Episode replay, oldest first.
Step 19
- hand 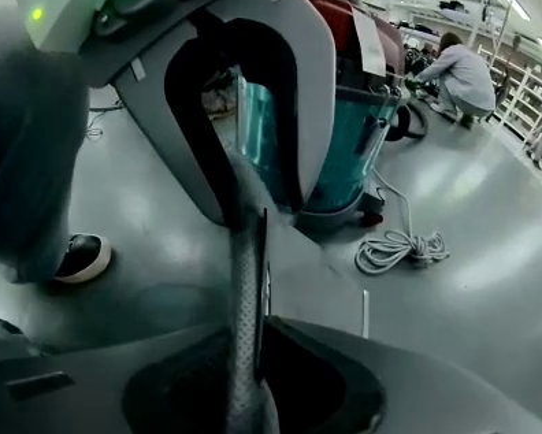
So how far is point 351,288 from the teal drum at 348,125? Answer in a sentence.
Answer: My estimate is 32.0 centimeters.
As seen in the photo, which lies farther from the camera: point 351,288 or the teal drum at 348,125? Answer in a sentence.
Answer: That would be point 351,288.
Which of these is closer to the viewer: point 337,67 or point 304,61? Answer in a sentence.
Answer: Point 304,61 is closest.
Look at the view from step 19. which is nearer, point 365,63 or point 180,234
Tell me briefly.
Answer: Point 365,63, it seems.
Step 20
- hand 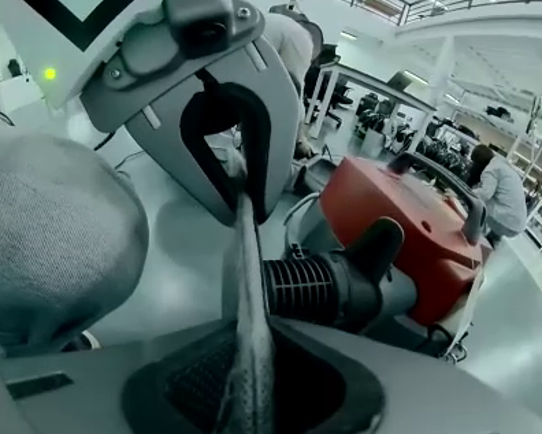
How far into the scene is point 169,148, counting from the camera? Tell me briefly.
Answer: Approximately 10.6 centimeters.
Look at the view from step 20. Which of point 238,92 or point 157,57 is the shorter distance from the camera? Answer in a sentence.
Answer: The nearer one is point 157,57.
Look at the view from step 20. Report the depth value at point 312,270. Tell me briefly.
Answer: 14.4 centimeters or so.
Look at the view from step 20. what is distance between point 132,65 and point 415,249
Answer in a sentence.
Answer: I get 21.8 centimeters.
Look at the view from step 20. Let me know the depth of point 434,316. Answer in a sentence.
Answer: Point 434,316 sits about 15.8 centimeters away.
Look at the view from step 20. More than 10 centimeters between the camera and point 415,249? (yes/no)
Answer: Yes
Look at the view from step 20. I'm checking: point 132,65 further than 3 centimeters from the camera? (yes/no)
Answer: Yes
